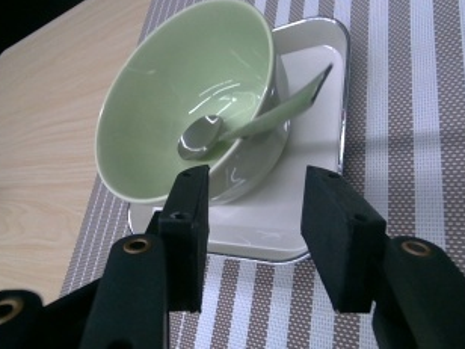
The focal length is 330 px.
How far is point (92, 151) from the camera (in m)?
0.334
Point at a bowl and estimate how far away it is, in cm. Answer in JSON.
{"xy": [200, 71], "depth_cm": 21.8}
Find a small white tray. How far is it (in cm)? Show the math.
Position in the image: (254, 224)
Opposite edges: (250, 259), (335, 21)
Apparent size = sqrt((335 - 250)^2 + (259 - 21)^2) = 253 px
Real size ≈ 15.0 cm
Depth = focal length * real size / apparent size = 330 * 15.0 / 253 = 19.6 cm
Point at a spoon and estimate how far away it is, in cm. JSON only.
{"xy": [204, 133], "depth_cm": 21.8}
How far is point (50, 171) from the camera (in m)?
0.372
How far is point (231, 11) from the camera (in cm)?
17.8
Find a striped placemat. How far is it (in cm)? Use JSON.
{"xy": [435, 150], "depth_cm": 15.6}
